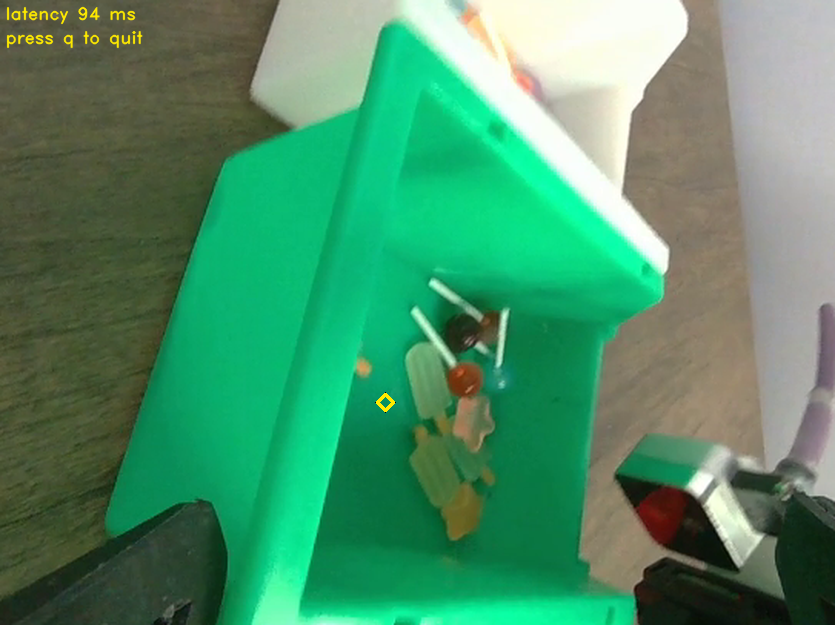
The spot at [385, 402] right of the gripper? no
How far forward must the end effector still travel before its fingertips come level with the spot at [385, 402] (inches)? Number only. 4.2
